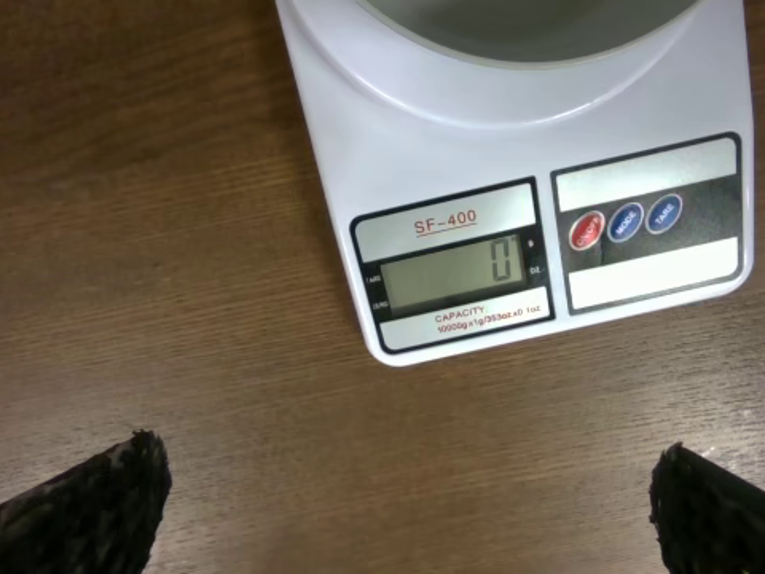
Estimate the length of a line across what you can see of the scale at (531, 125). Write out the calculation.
Actual size ≈ 15.5 cm
Edges: (322, 182), (753, 182)
Size in the image = 753 − 322 = 431 px
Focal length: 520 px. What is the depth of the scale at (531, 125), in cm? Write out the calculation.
Distance from the camera = focal length × actual size / size in the image = 520 × 15.5 / 431 = 18.7 cm
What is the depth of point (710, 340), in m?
0.22
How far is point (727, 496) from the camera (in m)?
0.08
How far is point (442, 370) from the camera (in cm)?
22.1
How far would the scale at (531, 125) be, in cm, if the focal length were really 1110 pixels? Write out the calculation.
Distance from the camera = focal length × actual size / size in the image = 1110 × 15.5 / 431 = 39.9 cm
